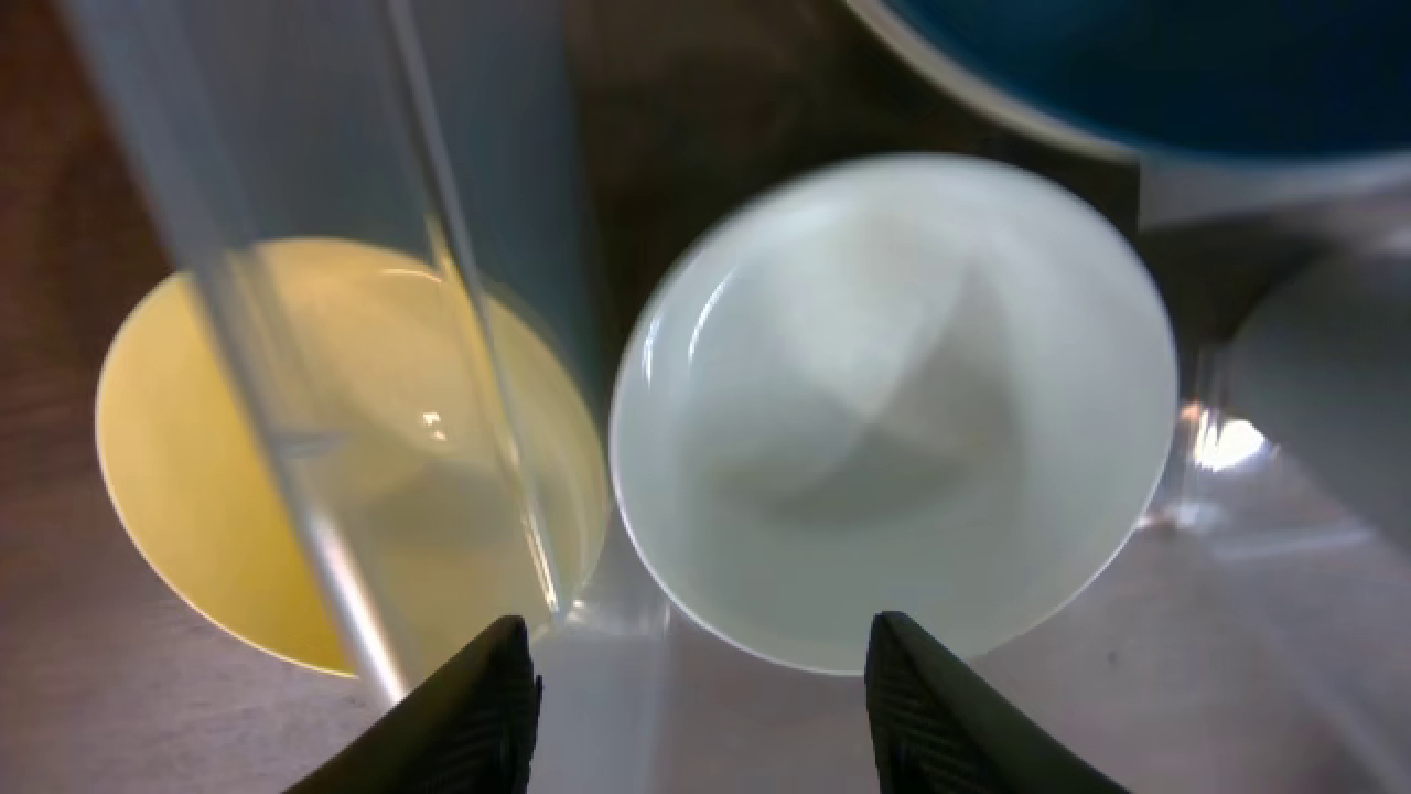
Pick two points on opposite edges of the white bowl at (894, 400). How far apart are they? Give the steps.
Actual size ~ 12.4 cm
Opposite edges: (612, 453), (1174, 370)
Size in pixels = sqrt((1174 - 612)**2 + (453 - 370)**2) = 568 px
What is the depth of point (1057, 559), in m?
0.17
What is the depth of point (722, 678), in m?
0.26
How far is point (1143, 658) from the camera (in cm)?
25.6
